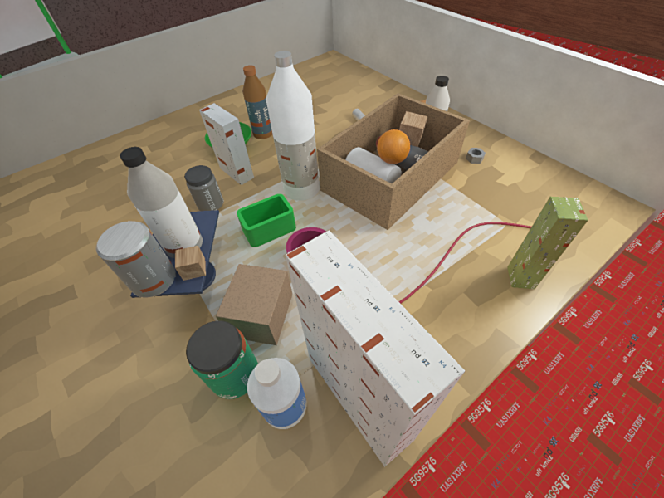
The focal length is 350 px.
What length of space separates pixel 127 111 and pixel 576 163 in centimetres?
122.3

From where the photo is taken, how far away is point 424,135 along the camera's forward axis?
90.7 centimetres

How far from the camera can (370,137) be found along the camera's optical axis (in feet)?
2.905

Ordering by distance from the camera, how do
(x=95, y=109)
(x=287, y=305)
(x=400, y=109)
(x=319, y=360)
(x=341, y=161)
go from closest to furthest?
(x=319, y=360) < (x=287, y=305) < (x=341, y=161) < (x=400, y=109) < (x=95, y=109)

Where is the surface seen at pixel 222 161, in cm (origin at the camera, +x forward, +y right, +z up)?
(87.7, -27.2, 21.8)

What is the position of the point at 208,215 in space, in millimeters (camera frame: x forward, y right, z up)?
(686, -240, 66)

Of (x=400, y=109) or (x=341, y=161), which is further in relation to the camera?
(x=400, y=109)

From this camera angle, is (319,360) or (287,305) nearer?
(319,360)

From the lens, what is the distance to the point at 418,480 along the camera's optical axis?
109.0cm

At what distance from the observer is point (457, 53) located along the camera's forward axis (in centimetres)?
95.6

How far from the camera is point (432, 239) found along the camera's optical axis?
2.449ft

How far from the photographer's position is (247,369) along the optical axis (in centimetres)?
52.4

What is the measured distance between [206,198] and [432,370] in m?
0.651

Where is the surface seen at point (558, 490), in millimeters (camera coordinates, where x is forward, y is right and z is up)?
(1060, 682, -729)

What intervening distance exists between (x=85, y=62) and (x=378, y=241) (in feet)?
2.872

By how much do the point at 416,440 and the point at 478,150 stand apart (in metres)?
0.703

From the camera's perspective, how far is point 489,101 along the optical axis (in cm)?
95.6

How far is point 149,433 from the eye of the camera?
0.534 meters

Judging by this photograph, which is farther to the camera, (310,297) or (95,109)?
(95,109)

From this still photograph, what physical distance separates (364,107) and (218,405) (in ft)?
2.976

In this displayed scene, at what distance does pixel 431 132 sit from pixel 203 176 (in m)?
0.559

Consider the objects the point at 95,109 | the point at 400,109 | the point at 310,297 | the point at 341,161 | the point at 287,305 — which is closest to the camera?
the point at 310,297

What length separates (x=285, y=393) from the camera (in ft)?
1.470
